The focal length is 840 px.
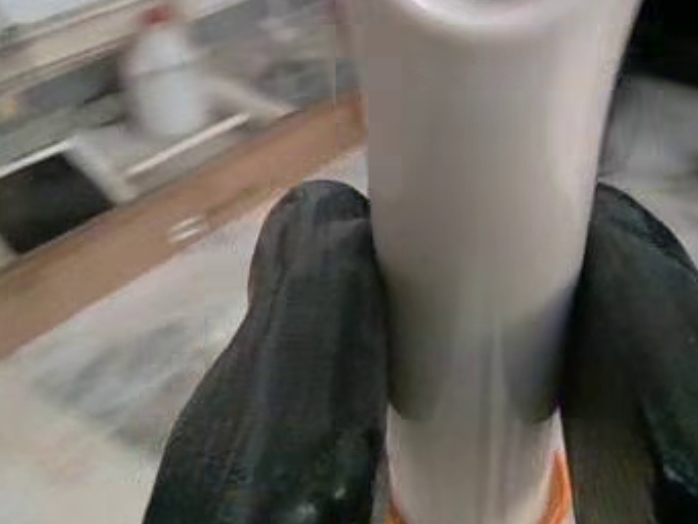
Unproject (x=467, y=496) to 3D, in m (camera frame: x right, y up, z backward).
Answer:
(0.014, -0.027, -0.100)

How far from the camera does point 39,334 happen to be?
1158 millimetres

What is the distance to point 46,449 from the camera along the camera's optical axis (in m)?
1.009

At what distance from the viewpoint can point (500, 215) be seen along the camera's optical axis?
0.071 meters

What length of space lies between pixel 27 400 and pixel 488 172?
109.2cm

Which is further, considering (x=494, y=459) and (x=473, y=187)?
(x=494, y=459)

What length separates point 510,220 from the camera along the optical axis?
2.80 inches

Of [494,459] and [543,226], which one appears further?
[494,459]

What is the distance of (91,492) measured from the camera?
37.87 inches

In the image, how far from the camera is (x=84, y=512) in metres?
0.945

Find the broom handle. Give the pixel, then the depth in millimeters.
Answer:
(488, 189), 69 millimeters

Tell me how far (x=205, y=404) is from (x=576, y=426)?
0.037m

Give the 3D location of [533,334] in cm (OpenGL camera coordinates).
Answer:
(1.8, -0.7, -8.2)

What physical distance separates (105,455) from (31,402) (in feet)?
0.455

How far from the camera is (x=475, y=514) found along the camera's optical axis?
0.338 ft

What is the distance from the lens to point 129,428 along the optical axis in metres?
1.019

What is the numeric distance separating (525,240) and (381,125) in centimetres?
1.6
